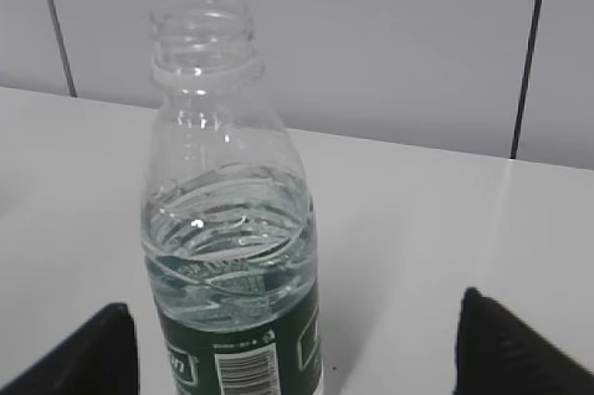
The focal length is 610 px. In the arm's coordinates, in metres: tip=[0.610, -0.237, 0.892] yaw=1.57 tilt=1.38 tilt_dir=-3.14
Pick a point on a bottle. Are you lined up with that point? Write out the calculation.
Bottle: at (233, 254)
Going straight down, the gripper lands: below the image
Gap right in the image ≈ -0.020 m
Gap up in the image ≈ 0.067 m
Image right, in the arm's axes = (cos(yaw), sin(yaw)) = (cos(1.57), sin(1.57)) = (0.001, 1.000)
Image up, in the arm's axes = (-sin(yaw), cos(yaw)) = (-1.000, 0.001)
Move = gap right · image right + gap up · image up = -0.020 · (0.001, 1.000) + 0.067 · (-1.000, 0.001) = (-0.067, -0.020) m
Goal = tip + move = (0.610, -0.237) + (-0.067, -0.020) = (0.543, -0.257) m
Length of the move = √((-0.067)² + (-0.020)²) = 0.070 m
Lined up (within 0.02 m)? 0.070 ≥ 0.02, so no
